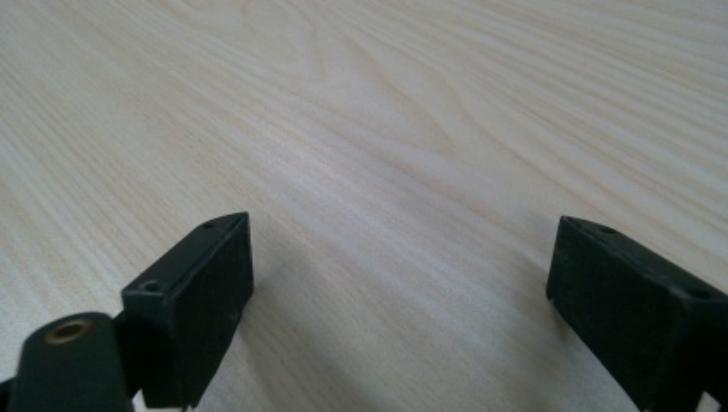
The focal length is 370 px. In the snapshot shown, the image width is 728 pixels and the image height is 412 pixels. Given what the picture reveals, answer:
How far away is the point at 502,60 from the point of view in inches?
5.76

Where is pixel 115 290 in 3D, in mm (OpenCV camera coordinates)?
(-69, 24, 103)

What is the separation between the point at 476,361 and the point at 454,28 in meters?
0.130

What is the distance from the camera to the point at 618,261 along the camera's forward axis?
70 millimetres

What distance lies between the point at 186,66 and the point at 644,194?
0.169 m

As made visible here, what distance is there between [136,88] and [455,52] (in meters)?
0.124

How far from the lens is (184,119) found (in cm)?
13.3

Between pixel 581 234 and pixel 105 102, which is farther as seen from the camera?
pixel 105 102

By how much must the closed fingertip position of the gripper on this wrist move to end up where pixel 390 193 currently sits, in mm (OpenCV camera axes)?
(0, -10, 5)

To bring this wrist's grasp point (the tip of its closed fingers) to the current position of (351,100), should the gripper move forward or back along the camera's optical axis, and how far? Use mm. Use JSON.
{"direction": "forward", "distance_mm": 24}

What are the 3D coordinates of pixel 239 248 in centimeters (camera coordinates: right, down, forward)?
(-2.6, 0.9, 8.0)

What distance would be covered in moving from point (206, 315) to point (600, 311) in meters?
0.076

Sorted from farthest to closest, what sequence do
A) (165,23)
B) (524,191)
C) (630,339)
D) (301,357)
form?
(165,23), (524,191), (301,357), (630,339)

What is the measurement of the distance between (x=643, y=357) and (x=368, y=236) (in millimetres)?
68

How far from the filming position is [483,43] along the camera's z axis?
0.151m

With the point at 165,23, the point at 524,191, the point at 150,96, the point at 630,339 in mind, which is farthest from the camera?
the point at 165,23

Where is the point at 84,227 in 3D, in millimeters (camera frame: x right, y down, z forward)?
(-85, 7, 113)

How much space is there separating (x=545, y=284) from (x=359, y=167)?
65 mm

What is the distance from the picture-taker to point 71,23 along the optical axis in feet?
0.522

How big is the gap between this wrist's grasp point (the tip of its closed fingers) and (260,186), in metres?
0.044

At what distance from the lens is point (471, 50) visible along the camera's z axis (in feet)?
0.490

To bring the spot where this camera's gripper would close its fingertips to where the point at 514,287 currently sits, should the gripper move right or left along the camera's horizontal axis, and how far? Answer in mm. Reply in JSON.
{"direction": "right", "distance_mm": 33}

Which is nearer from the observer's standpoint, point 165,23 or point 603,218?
point 603,218

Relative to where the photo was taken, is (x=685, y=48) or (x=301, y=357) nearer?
(x=301, y=357)

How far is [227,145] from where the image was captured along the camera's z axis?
0.418ft

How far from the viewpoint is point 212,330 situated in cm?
6.8

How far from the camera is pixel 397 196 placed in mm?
117
